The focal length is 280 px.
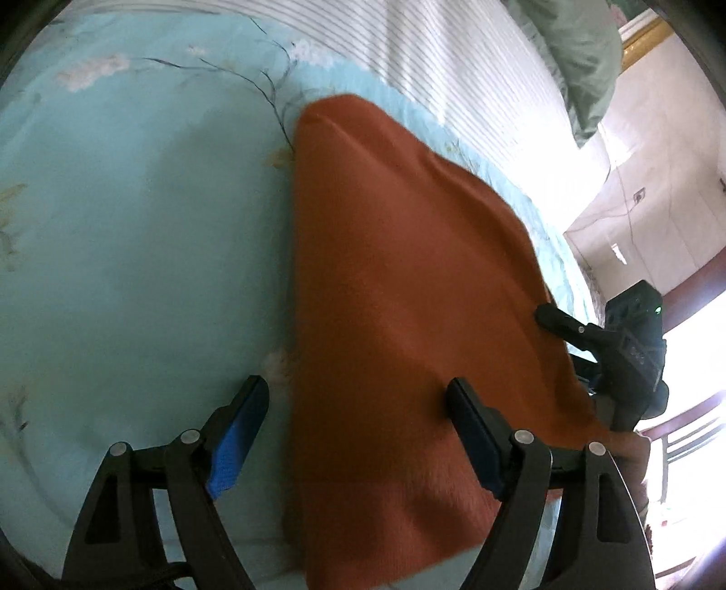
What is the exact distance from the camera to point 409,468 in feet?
0.32

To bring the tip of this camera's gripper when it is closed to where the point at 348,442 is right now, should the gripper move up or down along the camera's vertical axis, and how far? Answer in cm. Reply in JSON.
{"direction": "down", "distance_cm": 1.9}

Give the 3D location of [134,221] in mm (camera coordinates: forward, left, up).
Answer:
(116, 124, 47)

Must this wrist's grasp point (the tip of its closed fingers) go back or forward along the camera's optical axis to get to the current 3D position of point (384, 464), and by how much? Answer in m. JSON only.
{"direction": "back", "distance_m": 0.033}

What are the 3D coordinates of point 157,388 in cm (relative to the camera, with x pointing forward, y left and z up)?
(9.8, 8.8, -3.7)

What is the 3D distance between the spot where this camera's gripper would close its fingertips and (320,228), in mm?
76

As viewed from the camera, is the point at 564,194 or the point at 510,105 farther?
the point at 564,194

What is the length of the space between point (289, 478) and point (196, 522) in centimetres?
7.8

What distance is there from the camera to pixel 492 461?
69mm

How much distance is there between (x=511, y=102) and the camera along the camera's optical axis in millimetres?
355

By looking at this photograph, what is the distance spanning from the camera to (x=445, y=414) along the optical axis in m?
0.12

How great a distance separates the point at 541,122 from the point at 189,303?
64.8 cm

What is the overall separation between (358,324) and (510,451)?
77 mm

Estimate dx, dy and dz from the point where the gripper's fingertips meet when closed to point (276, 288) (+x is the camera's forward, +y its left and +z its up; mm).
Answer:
(19, 44, 44)

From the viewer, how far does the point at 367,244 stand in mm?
137

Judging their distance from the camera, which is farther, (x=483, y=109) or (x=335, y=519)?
(x=483, y=109)

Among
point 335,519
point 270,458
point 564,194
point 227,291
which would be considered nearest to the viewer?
point 335,519

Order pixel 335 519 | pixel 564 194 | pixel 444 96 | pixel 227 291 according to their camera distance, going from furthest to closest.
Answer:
1. pixel 564 194
2. pixel 444 96
3. pixel 227 291
4. pixel 335 519

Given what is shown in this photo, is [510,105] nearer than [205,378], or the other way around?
[205,378]

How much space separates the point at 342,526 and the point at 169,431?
0.271 ft

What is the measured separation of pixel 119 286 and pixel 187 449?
3.71 inches

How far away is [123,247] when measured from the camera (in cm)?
10.9

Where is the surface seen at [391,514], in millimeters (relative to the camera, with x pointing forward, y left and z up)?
(89, -14, -83)

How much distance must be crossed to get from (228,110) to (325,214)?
0.16 metres

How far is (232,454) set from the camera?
74 mm

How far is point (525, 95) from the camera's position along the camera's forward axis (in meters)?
0.34

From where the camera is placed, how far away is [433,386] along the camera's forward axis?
0.12 metres
